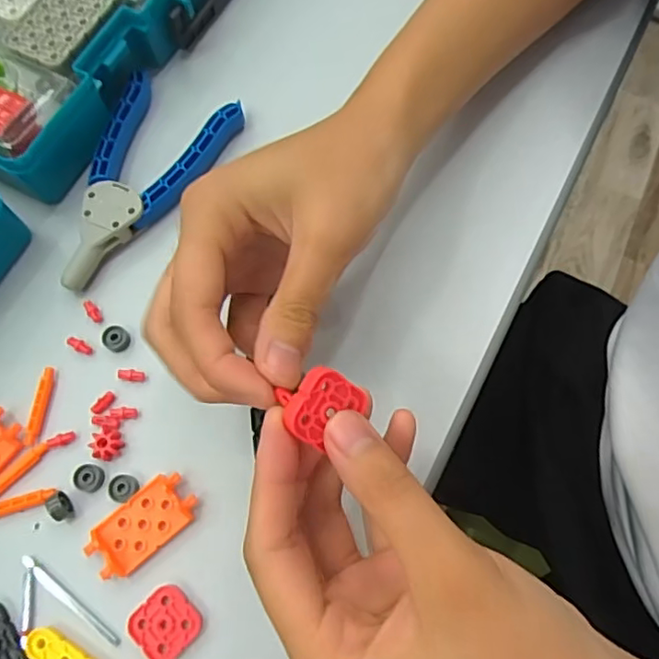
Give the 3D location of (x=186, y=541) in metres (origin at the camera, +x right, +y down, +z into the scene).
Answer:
(-0.064, 0.095, 0.258)

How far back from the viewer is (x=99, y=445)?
0.265 m

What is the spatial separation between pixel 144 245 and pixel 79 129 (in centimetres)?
6.7

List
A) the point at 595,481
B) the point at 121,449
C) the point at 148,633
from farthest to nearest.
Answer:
1. the point at 595,481
2. the point at 121,449
3. the point at 148,633

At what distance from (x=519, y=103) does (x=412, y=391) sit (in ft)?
0.584

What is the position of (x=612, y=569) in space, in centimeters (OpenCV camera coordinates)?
(20.4, 17.3, 41.8)

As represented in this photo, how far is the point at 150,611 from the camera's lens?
24.6 centimetres

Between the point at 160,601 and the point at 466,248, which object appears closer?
the point at 160,601

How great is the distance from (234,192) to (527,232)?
6.79 inches

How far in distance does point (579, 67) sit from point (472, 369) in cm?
19.7

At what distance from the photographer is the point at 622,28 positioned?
346mm

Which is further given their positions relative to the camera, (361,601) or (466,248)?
(466,248)

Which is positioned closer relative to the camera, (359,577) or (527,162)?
(359,577)

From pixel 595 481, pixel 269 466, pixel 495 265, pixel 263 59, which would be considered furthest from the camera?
pixel 595 481

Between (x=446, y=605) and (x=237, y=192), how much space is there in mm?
149

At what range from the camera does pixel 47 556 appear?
0.258 meters

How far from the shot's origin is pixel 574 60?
34.0 centimetres

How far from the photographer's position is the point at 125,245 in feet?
0.992

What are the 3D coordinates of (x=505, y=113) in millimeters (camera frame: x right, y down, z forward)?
(100, -122, 327)

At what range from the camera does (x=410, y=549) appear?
0.169 meters

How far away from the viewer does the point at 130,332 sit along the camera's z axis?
290 millimetres

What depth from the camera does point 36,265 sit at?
1.004 feet

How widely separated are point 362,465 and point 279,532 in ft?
0.110
